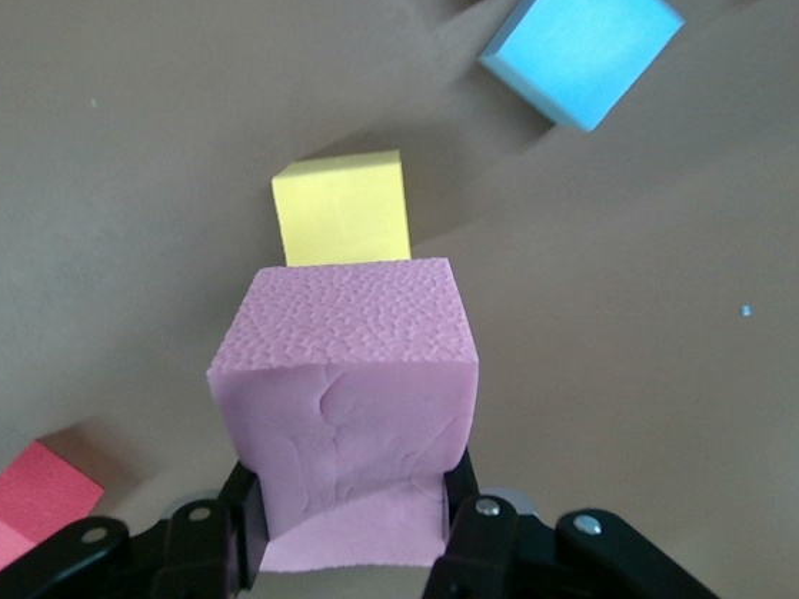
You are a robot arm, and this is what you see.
The answer for where the pink foam cube near 343,370 is vertically in the image relative to the yellow cube near 340,206 is down.
The pink foam cube near 343,370 is the target; the vertical direction the light blue block near 588,27 needs to travel in the image is down.
the light blue block near 588,27 is the destination; in depth from the camera, the pink foam cube near 343,370 goes farther
the depth move for the yellow cube near 340,206 to reach the pink foam cube near 343,370, relative to the camera, is closer
compared to the pink foam cube near 343,370, the light blue block near 588,27 is more to the right in this shot.
In the image, the light blue block near 588,27 is, relative to the yellow cube near 340,206, on the right.
